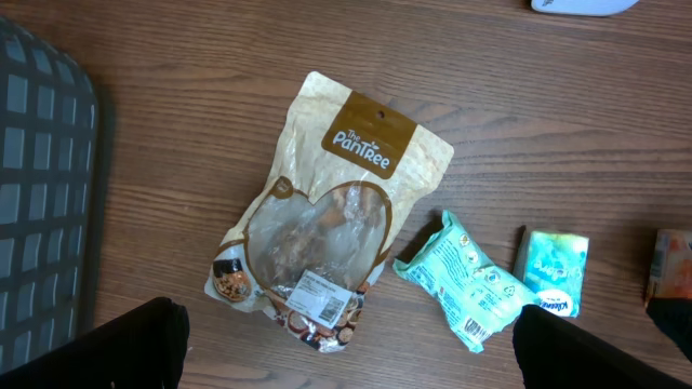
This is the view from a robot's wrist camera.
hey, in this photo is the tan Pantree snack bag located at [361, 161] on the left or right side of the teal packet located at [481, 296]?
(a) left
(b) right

a

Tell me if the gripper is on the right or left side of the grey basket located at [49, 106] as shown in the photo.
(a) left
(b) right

b

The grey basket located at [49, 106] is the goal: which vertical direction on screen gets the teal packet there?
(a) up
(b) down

a

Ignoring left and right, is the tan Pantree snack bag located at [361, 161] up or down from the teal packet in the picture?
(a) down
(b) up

b

